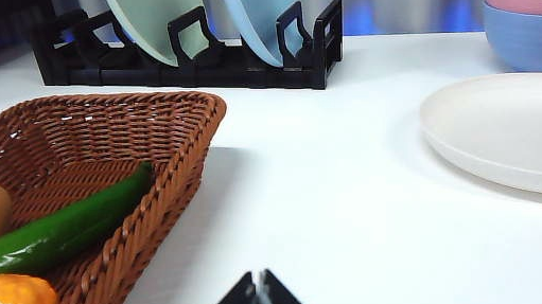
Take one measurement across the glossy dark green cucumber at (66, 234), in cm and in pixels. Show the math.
Real size ≈ 3.1 cm
Edges: (55, 212), (78, 256)
Apparent size = √((78 - 55)² + (256 - 212)²) = 50 px
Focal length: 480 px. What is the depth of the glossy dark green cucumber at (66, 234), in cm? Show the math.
Depth = focal length · real size / apparent size = 480 · 3.1 / 50 = 29.8 cm
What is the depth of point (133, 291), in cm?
29.7
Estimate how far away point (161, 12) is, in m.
0.648
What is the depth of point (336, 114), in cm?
50.2
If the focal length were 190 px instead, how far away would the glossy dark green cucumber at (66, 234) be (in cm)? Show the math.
Depth = focal length · real size / apparent size = 190 · 3.1 / 50 = 11.8 cm
